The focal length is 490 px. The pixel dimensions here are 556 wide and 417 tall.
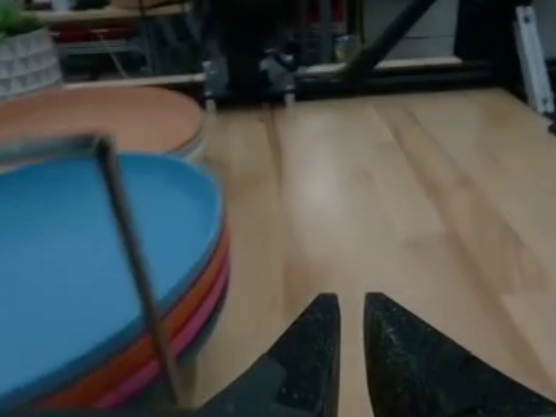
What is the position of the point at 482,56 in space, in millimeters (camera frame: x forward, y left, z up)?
(777, -331, 245)

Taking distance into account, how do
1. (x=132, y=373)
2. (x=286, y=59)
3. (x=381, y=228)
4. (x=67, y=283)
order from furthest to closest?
(x=286, y=59)
(x=381, y=228)
(x=67, y=283)
(x=132, y=373)

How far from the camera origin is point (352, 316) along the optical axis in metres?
0.32

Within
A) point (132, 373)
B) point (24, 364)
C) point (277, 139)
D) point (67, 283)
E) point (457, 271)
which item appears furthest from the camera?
point (277, 139)

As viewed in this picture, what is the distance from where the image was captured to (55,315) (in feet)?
0.76

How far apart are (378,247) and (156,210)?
0.607ft

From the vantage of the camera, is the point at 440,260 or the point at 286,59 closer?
the point at 440,260

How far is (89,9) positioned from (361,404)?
3089 mm

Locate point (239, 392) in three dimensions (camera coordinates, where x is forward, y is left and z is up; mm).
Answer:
(62, 5, -24)

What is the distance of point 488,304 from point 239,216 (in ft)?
0.72

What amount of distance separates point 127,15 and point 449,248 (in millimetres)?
2832

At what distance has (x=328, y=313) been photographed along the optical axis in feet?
0.29

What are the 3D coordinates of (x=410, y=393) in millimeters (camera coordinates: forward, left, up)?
(69, -20, -27)

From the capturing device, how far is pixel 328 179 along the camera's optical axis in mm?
496

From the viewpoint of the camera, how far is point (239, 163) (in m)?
0.54

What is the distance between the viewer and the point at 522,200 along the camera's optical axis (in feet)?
1.43

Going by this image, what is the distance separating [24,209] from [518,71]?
26.56 inches

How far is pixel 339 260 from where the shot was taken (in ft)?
1.22

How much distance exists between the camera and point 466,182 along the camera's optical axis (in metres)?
0.47

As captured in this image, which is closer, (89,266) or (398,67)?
(89,266)

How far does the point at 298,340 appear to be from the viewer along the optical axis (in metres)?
0.08

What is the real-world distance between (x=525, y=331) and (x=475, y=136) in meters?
0.33

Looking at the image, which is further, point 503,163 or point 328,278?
point 503,163
